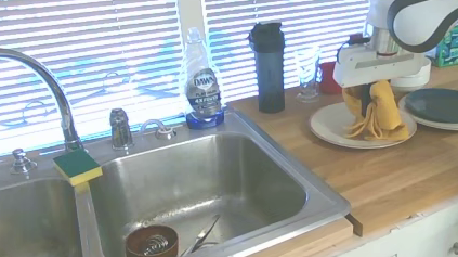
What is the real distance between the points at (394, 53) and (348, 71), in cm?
10.0
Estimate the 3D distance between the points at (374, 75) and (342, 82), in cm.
7.2
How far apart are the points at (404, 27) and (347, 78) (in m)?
0.197
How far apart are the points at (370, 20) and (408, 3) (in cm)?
14.6
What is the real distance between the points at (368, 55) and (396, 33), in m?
0.149
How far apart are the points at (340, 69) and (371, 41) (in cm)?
8.1
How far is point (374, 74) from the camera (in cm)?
88.0
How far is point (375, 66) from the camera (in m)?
0.870
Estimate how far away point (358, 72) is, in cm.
86.1
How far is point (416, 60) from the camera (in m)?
0.904
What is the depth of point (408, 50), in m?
0.717
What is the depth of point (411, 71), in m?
0.917
